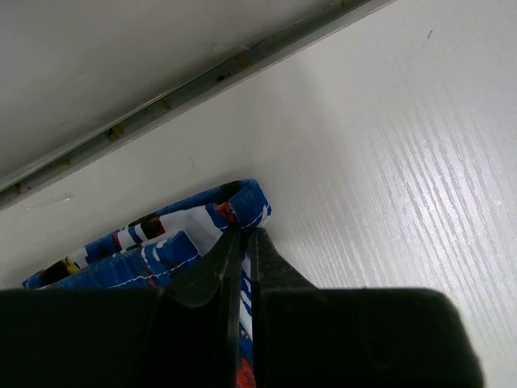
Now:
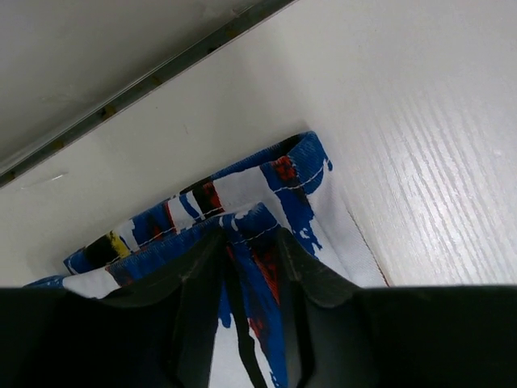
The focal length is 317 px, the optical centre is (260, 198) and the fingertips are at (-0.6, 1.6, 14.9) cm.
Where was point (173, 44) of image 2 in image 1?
[183, 73]
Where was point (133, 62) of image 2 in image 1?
[143, 89]
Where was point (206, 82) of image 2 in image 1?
[214, 118]
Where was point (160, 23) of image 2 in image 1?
[171, 57]
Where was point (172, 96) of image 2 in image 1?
[180, 129]
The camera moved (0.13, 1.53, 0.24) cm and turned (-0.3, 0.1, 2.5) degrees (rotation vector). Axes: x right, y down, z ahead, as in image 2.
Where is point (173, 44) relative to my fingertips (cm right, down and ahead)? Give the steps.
Same point in image 1: (183, 73)
Lens distortion: small
With the camera's turn undone = (183, 73) rotated by (0.3, -0.1, -2.5) degrees = (177, 75)
Shift in y = 75 - 44 = 31 px
Pixels from centre = 75 - 198 = -123 px
Depth = (focal length × move down - pixels from centre × move ahead) / shift = (317 × 1.53 - (-123) × 0.24) / 31 = (485.01 - (-29.52)) / 31 = 514.53 / 31 = 16.6 cm
Right of the camera = (x - centre x) × depth / focal length = (173 - 260) × 16.6 / 317 = -4.6 cm
Down from the camera = (y - centre y) × depth / focal length = (44 - 198) × 16.6 / 317 = -8.1 cm
From the fingertips = (right, down, depth) - fingertips = (-4.6, -8.1, 16.6) - (-0.6, 1.6, 14.9) = (-4.0, -9.7, 1.7) cm
Would the fingertips close on that exact spot? no
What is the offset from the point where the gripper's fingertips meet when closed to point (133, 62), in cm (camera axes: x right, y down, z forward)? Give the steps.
Same point in image 1: (143, 89)
Lens distortion: small
With the camera's turn undone = (143, 89) rotated by (0.3, -0.1, -2.5) degrees = (137, 92)
Shift in y = 92 - 62 = 30 px
Pixels from centre = 92 - 198 = -106 px
Depth = (focal length × move down - pixels from centre × move ahead) / shift = (317 × 1.53 - (-106) × 0.24) / 30 = (485.01 - (-25.44)) / 30 = 510.45 / 30 = 17.0 cm
Right of the camera = (x - centre x) × depth / focal length = (133 - 260) × 17.0 / 317 = -6.8 cm
Down from the camera = (y - centre y) × depth / focal length = (62 - 198) × 17.0 / 317 = -7.3 cm
From the fingertips = (right, down, depth) - fingertips = (-6.8, -7.3, 17.0) - (-0.6, 1.6, 14.9) = (-6.2, -8.9, 2.1) cm
Would the fingertips close on that exact spot? no
